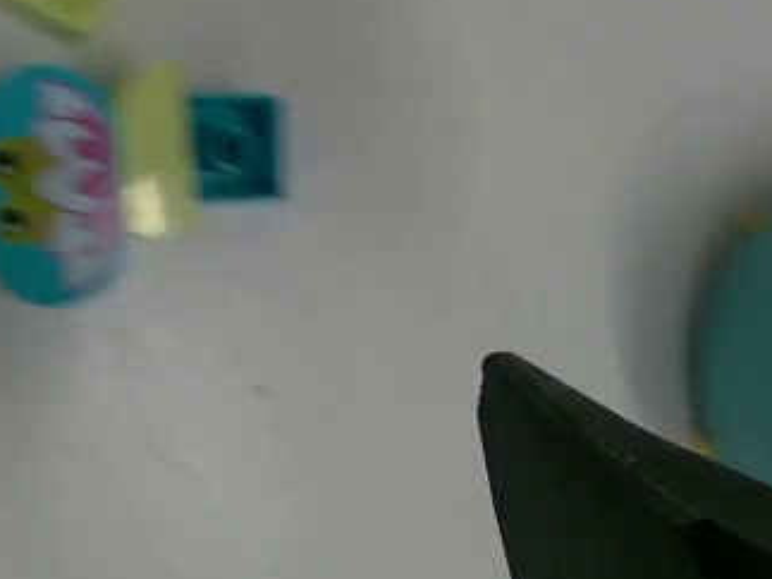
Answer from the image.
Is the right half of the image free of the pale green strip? yes
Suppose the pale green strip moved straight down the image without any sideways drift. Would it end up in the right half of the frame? no
